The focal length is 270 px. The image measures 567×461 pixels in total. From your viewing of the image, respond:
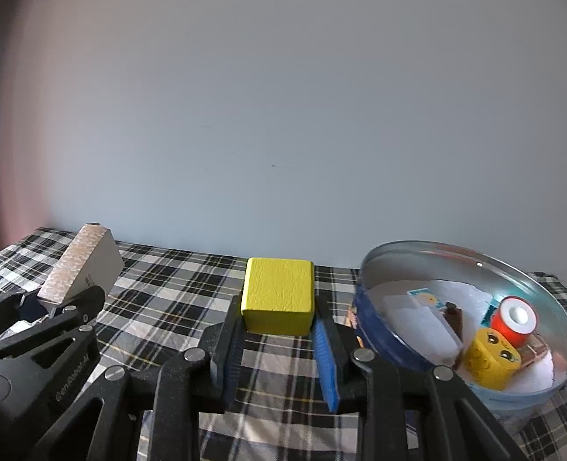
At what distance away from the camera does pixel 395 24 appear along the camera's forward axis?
254 millimetres

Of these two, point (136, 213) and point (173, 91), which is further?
point (136, 213)

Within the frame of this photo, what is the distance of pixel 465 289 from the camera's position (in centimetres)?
29.7

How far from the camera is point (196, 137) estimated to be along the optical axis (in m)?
0.336

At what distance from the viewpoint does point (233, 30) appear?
28.0 centimetres

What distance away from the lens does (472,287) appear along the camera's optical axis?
29.8 centimetres

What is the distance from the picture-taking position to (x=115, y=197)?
37.4cm

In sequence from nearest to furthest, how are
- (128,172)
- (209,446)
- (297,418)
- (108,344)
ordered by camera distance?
(209,446) → (297,418) → (108,344) → (128,172)

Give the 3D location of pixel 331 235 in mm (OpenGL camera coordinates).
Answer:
(66, -7, -365)

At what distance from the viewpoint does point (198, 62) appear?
299mm

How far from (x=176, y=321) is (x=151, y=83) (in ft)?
1.065

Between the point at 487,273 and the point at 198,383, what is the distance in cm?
37.8

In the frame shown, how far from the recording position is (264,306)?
9.3cm

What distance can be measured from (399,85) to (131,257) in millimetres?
427

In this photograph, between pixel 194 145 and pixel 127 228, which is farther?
pixel 127 228

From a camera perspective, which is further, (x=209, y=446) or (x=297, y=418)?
(x=297, y=418)

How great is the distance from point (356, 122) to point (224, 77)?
0.181 metres

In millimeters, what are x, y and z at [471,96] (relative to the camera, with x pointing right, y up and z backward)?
(268, 191, -275)

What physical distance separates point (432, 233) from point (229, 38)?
39.4 centimetres

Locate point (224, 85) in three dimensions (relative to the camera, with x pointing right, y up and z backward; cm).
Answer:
(-7.7, 19.1, -30.9)

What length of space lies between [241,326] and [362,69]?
1.080 feet

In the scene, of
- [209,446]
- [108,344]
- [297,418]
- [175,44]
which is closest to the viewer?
[209,446]

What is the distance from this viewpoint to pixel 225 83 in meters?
0.308
